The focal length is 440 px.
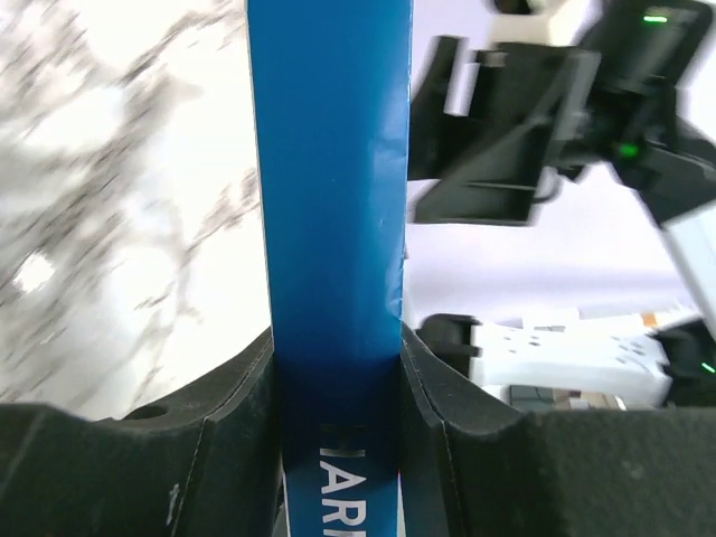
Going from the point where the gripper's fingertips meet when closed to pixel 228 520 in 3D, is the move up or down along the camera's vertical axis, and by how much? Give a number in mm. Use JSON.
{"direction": "down", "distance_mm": 25}

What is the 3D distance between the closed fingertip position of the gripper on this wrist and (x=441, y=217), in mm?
128

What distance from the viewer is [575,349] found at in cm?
47.1

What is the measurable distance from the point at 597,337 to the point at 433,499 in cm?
48.5

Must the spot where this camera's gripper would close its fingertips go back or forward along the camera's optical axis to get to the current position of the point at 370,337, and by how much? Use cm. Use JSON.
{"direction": "back", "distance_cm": 3.9}

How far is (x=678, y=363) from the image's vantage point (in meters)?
0.439

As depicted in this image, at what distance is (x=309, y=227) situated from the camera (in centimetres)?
10.2

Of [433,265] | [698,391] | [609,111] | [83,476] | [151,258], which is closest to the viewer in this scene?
[83,476]

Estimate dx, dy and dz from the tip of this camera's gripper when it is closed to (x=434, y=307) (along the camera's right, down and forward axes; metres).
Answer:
(0.154, 0.048, 0.734)

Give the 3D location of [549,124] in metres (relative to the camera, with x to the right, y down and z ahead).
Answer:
(0.107, -0.085, 0.247)

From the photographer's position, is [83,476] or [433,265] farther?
[433,265]

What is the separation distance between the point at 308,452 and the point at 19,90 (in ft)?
0.658

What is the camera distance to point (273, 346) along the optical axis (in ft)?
0.373

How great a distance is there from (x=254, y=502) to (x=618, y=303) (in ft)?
2.945

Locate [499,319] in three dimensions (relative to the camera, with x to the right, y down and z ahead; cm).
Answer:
(27.8, 9.1, 87.9)

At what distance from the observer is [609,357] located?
1.501 ft

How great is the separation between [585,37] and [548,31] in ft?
0.177

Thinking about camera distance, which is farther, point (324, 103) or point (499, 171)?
point (499, 171)

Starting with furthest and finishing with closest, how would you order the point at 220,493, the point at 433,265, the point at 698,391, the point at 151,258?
the point at 433,265 → the point at 698,391 → the point at 151,258 → the point at 220,493

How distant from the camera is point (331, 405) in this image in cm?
11.7

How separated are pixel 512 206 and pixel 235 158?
211 mm

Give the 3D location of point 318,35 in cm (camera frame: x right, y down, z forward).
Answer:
(-0.9, -4.8, 8.8)

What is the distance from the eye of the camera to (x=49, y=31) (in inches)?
8.08

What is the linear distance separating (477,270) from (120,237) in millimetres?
682

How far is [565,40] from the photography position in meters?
0.273

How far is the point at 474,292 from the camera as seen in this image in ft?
2.792
